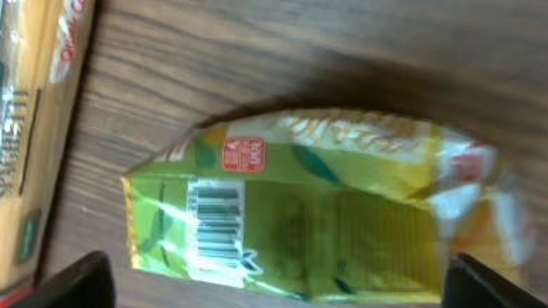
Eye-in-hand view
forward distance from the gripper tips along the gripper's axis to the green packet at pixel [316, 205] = 53 millimetres
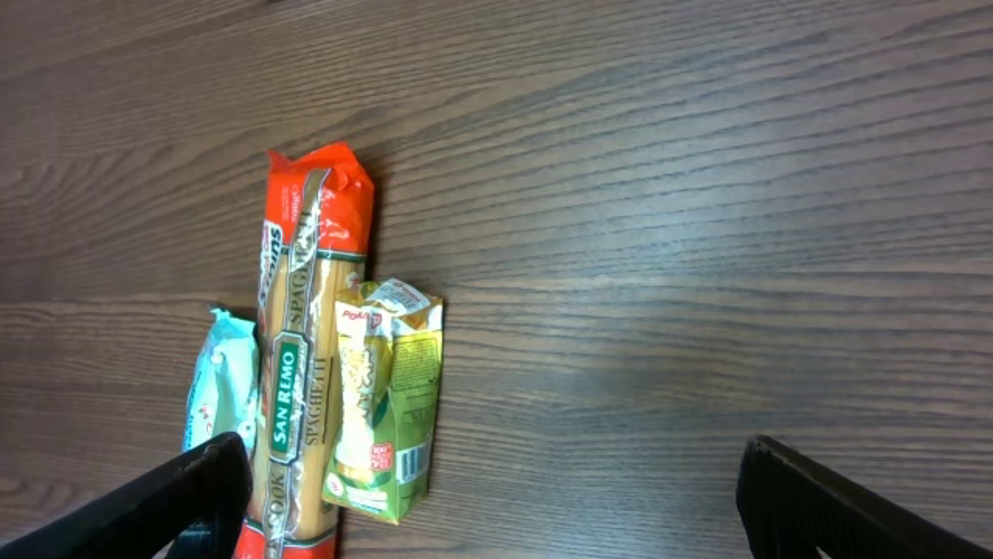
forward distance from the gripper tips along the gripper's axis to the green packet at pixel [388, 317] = 177 millimetres
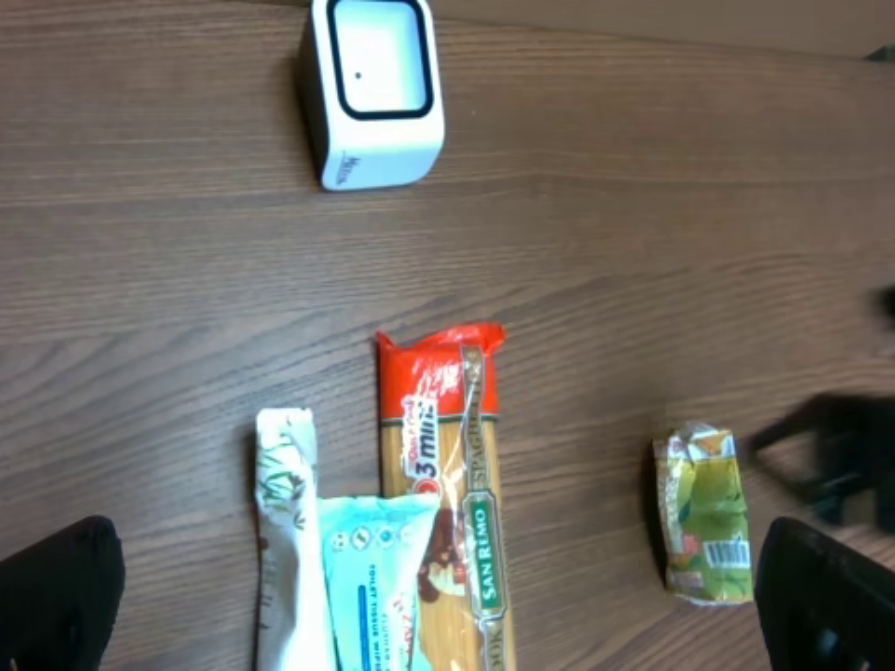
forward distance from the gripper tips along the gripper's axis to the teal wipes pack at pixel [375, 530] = 214 millimetres
